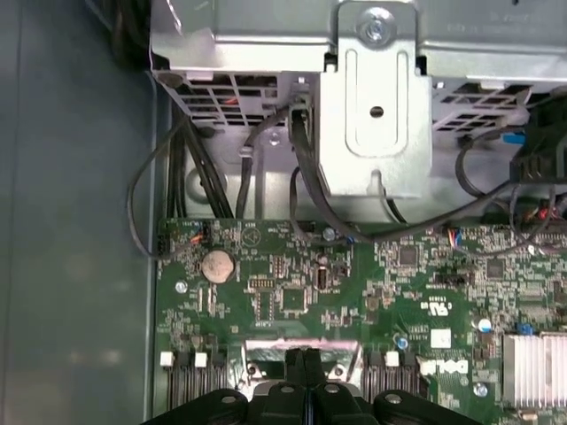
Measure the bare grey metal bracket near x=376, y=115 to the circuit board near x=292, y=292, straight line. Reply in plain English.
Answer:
Approximately 12.5 cm.
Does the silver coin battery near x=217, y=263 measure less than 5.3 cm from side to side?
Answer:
Yes
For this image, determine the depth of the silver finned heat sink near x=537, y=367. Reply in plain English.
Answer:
Its depth is about 22.0 cm.
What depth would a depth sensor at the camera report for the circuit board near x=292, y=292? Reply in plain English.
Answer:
Somewhere near 22.7 cm.
